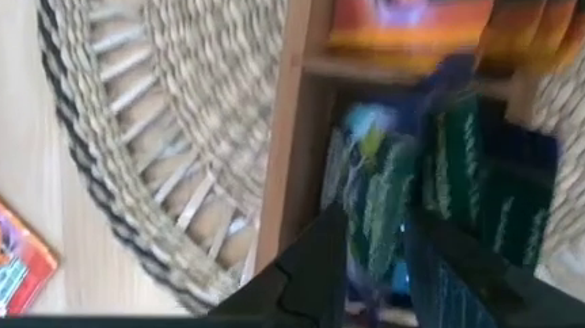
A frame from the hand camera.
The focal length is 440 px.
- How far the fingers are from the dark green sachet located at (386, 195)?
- 1.7 centimetres.
